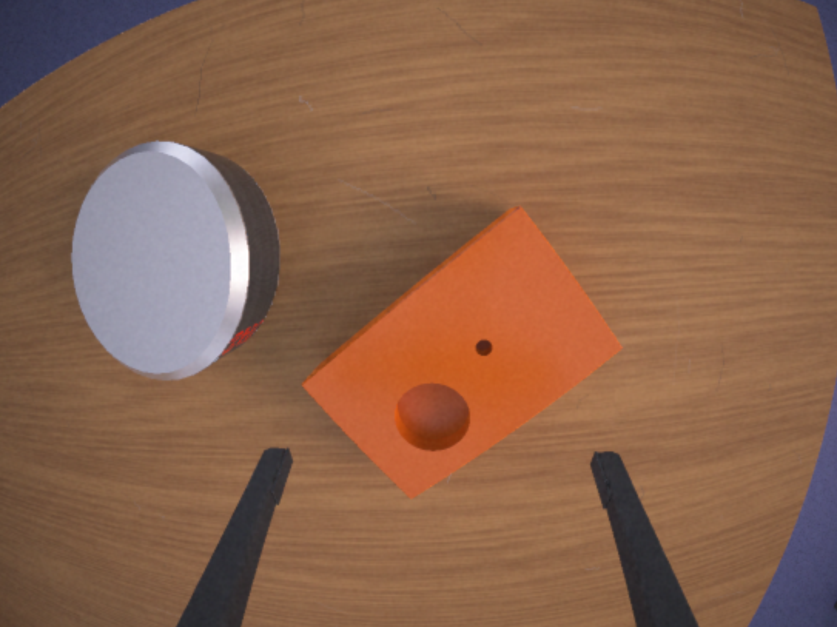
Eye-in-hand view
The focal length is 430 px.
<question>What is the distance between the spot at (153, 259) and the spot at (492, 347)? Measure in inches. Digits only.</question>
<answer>4.6</answer>
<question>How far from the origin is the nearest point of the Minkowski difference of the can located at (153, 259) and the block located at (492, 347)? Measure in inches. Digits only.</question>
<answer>1.1</answer>
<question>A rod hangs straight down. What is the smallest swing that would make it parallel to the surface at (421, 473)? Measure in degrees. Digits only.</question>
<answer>90</answer>
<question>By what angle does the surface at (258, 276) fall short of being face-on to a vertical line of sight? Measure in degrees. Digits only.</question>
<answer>90</answer>
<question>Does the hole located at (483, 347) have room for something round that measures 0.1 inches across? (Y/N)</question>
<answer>Y</answer>
